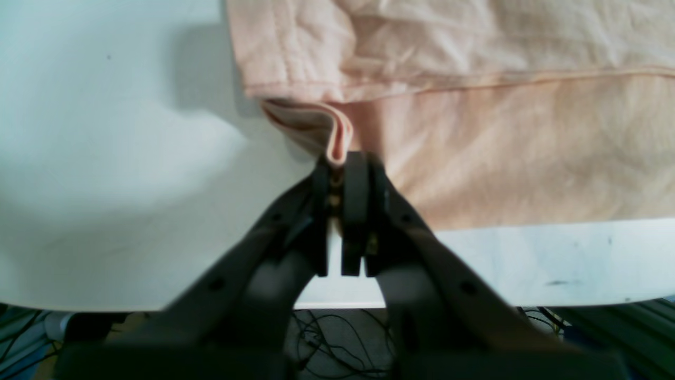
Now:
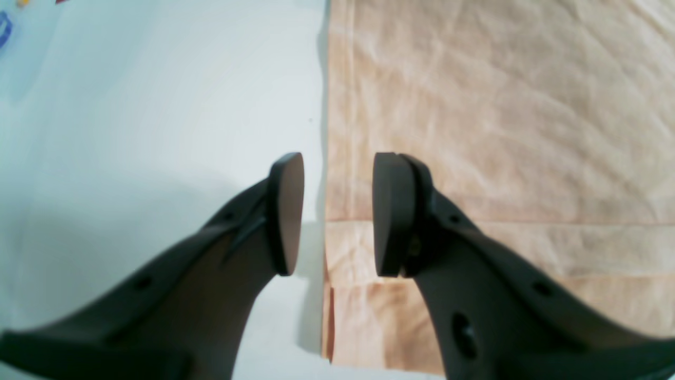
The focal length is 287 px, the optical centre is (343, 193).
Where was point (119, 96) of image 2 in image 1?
out of view
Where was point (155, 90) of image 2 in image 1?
out of view
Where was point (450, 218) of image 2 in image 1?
on the gripper
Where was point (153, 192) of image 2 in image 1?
out of view
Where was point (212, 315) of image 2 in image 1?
on the gripper
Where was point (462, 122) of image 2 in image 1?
out of view
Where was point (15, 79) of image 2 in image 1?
out of view
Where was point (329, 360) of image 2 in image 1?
hidden
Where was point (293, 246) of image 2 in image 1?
moved
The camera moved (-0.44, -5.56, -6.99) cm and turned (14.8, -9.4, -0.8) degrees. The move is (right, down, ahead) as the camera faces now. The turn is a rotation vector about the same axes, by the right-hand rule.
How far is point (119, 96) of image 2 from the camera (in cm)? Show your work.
Same point in image 1: out of view, so can't triangulate
Depth ≈ 26.4 cm
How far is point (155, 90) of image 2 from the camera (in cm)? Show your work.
Same point in image 1: out of view, so can't triangulate
Depth ≈ 25.7 cm
